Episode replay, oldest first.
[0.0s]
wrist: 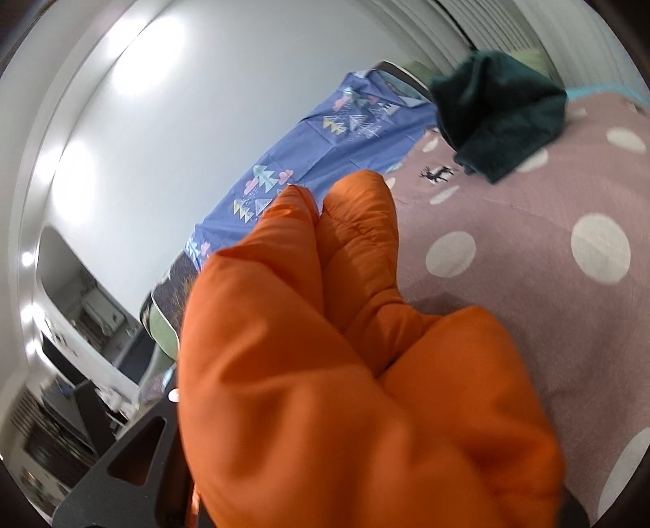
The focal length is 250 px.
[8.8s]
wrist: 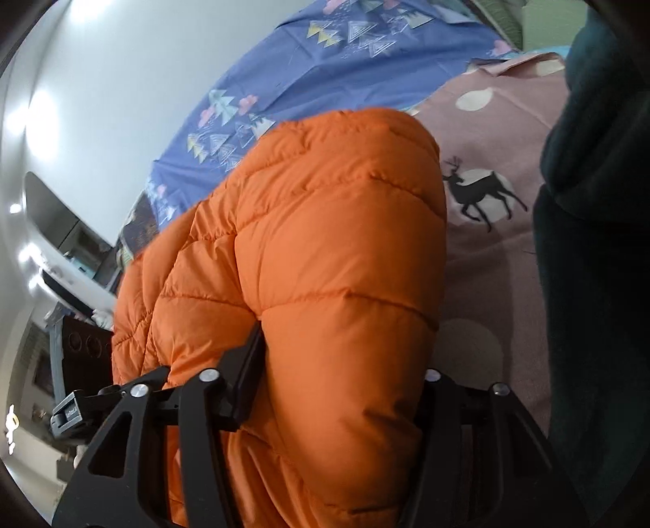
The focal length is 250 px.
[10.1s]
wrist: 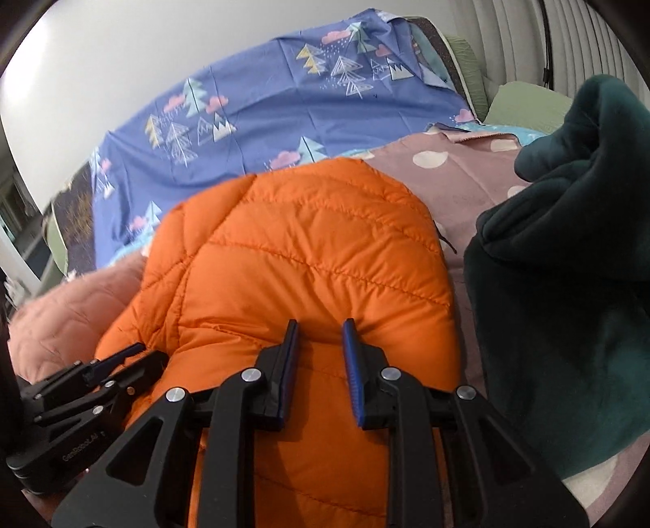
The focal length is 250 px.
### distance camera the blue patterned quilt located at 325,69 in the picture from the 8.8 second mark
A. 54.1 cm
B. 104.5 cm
A

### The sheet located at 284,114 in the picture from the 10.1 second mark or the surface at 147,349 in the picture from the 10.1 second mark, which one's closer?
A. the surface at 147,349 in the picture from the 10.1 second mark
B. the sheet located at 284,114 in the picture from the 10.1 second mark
A

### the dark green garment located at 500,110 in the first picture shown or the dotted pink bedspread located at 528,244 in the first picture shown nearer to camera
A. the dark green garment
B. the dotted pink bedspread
B

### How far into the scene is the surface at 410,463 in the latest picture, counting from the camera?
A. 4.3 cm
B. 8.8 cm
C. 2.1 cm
A

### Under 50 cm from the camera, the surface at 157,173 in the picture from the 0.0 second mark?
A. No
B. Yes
A

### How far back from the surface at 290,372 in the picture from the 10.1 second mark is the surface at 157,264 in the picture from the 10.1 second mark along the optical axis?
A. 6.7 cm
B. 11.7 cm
A

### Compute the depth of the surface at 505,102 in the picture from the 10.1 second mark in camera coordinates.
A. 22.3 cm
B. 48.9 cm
B

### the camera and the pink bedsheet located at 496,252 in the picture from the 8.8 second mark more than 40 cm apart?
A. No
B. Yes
A

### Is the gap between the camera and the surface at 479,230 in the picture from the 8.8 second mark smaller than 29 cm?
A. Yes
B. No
A

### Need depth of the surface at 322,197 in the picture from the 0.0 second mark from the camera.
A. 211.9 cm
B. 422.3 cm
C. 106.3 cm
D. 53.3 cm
C

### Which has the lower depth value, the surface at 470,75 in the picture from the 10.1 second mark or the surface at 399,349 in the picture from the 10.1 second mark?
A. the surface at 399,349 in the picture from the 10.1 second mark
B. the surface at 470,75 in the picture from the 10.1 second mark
A

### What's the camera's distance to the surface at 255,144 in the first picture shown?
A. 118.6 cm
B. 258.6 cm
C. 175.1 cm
A

